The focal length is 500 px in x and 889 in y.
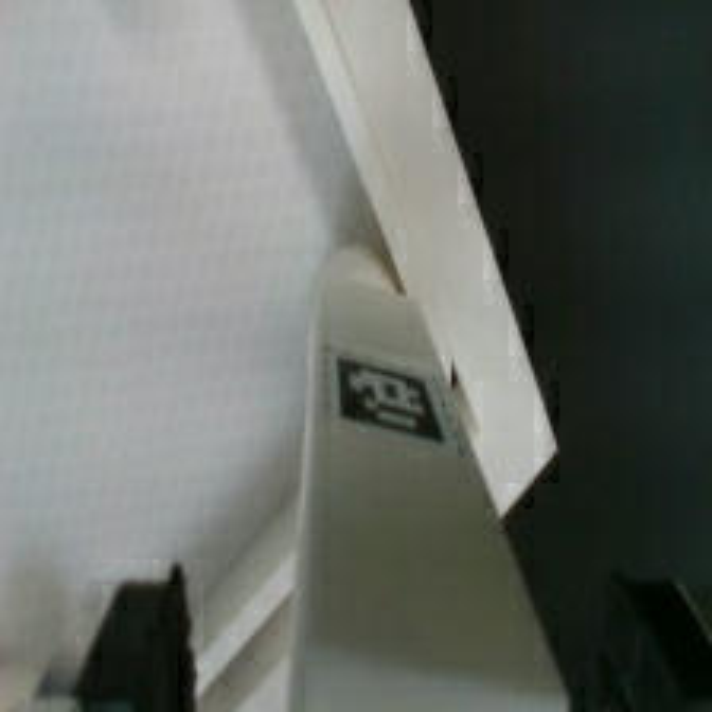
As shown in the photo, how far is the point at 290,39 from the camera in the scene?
16.3 centimetres

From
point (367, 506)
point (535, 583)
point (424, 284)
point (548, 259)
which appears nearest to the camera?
point (367, 506)

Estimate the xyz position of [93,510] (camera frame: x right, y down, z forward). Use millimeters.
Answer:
(-97, 33, 183)

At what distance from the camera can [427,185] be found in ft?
0.491

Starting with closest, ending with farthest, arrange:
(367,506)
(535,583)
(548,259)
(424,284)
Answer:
(367,506)
(424,284)
(548,259)
(535,583)

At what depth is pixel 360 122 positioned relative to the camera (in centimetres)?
14.4

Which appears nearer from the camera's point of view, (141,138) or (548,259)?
(141,138)

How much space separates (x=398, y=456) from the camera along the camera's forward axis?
0.280 ft

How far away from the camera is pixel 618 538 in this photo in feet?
0.689

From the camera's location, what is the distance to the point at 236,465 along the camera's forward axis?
185 millimetres

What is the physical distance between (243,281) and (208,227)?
0.015 metres

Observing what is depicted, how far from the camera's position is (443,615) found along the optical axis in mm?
61

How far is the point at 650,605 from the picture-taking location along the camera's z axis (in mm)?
79

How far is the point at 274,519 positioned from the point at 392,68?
10.1 centimetres

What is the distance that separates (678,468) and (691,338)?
1.24 inches

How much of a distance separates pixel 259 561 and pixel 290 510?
1.5cm

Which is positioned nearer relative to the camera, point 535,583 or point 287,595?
point 287,595

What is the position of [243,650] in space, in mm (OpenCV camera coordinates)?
(-41, 58, 174)

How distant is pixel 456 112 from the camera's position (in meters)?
0.175

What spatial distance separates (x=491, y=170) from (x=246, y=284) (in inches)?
3.53

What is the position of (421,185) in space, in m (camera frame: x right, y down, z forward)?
(0.018, -0.028, 0.150)

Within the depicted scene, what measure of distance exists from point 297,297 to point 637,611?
0.403 ft

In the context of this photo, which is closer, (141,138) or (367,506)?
(367,506)
